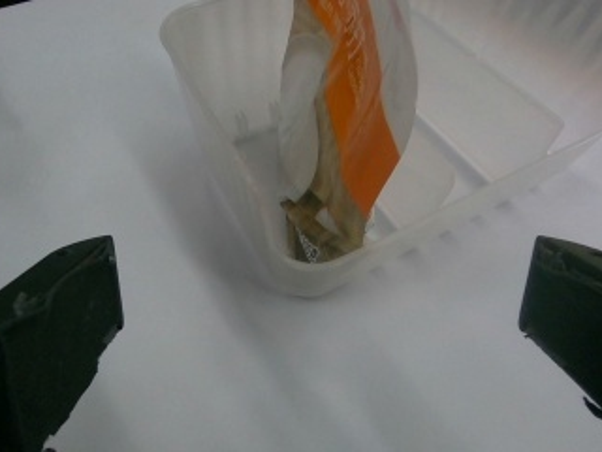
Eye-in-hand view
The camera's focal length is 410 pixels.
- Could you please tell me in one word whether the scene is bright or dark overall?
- Bright
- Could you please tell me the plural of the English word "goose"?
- Geese
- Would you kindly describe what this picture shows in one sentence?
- An orange and clear packet with brownish contents stands in a translucent plastic tray on a white surface, with two dark gripper jaws at the edges of the view.
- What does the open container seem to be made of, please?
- Translucent plastic
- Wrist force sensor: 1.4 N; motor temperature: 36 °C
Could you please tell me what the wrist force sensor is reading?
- The wrist force sensor is reading 1.4 N.
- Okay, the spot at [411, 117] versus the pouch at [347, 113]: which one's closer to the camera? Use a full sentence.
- In the comparison between the spot at [411, 117] and the pouch at [347, 113], the closer to the camera is the spot at [411, 117].
